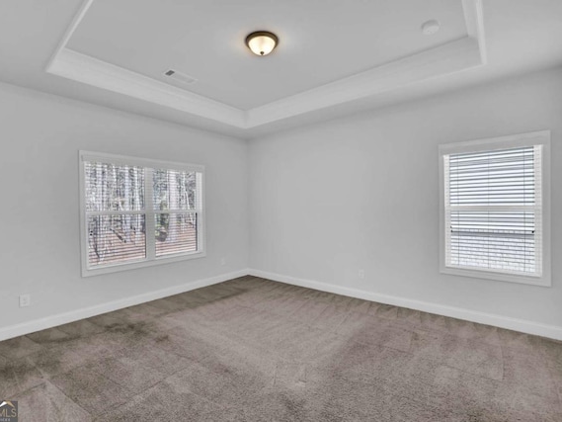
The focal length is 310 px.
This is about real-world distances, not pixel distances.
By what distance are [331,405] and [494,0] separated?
114 inches

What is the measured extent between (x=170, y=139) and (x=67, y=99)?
136 centimetres

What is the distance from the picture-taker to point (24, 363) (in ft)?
8.45

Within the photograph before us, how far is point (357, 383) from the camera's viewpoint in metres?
2.35

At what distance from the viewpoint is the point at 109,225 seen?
12.9ft

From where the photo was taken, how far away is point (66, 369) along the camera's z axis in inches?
98.0

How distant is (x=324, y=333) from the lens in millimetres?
3274

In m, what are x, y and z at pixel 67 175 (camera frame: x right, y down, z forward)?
(-2.47, -0.41, 3.51)

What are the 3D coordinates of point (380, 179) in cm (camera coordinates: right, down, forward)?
(135, -43, 426)

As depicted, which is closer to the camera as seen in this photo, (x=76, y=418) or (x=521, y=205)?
(x=76, y=418)

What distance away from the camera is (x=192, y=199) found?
195 inches

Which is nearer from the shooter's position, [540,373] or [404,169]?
[540,373]

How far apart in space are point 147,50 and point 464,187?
12.2ft

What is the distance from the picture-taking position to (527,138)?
10.6 ft

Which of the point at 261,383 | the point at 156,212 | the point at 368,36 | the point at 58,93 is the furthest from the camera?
the point at 156,212

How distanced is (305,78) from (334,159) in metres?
1.35

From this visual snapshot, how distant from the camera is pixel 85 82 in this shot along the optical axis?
10.2 ft

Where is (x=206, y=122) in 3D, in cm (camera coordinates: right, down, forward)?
(-110, -132, 458)

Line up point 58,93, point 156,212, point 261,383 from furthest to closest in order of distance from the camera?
point 156,212 → point 58,93 → point 261,383

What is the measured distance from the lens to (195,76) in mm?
3621

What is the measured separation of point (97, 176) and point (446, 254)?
436 cm

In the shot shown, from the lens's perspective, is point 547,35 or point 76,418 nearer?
point 76,418

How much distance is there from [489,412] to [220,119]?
4316 mm
